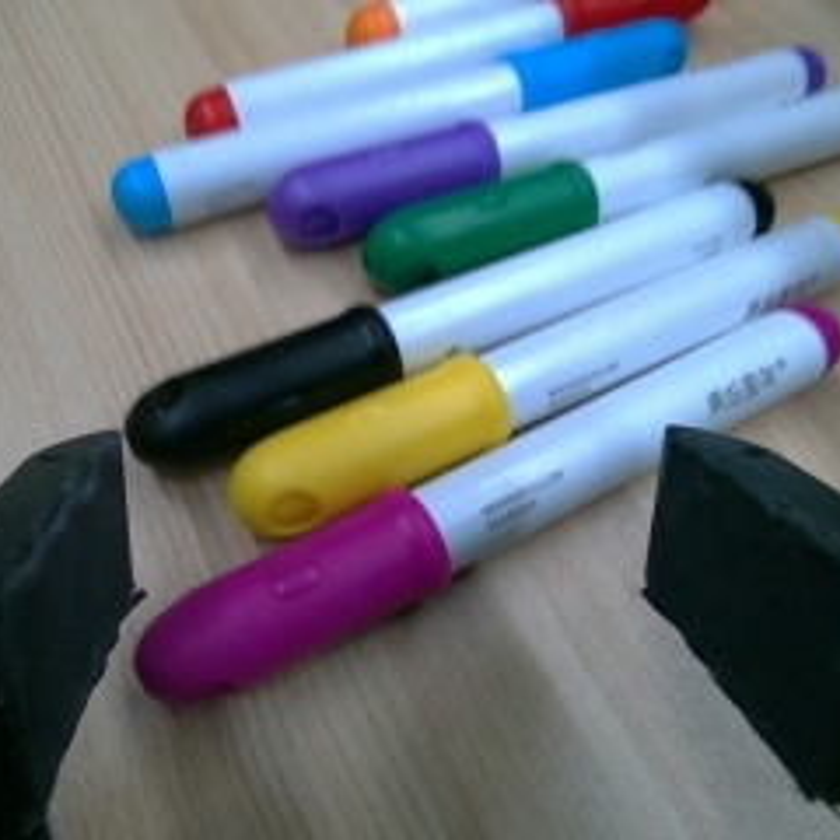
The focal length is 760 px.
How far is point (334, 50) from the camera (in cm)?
19.0
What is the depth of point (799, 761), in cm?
7.0
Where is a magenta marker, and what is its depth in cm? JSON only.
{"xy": [477, 509], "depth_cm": 11.6}
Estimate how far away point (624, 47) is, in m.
0.169
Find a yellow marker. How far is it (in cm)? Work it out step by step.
Pixel: (537, 372)
Endpoints: (534, 333), (566, 407)
Apparent span = sqrt((566 - 534)^2 + (407 - 333)^2) = 81 px
True span: about 1.4 cm
Depth = focal length * true span / apparent span = 760 * 1.4 / 81 = 13.1 cm
